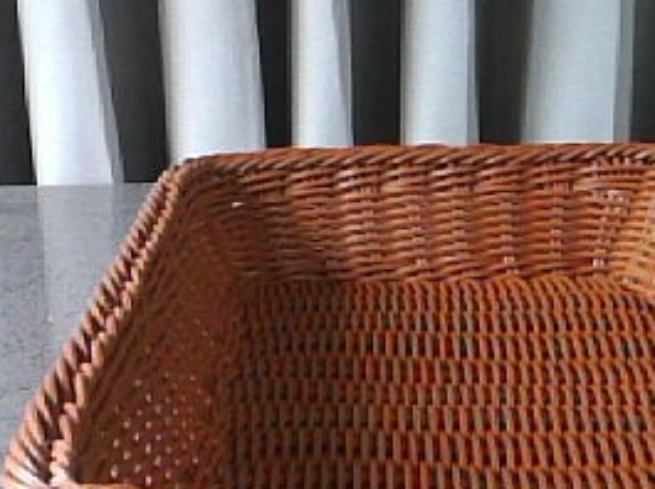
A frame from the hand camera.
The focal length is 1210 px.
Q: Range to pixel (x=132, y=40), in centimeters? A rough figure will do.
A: 78
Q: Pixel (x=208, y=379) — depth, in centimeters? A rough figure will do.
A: 42
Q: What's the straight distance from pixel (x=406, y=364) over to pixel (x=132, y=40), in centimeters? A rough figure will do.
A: 40
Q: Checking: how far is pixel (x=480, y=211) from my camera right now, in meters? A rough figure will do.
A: 0.55
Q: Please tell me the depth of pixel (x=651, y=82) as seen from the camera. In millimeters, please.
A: 797
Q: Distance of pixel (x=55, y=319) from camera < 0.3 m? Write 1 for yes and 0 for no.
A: 0
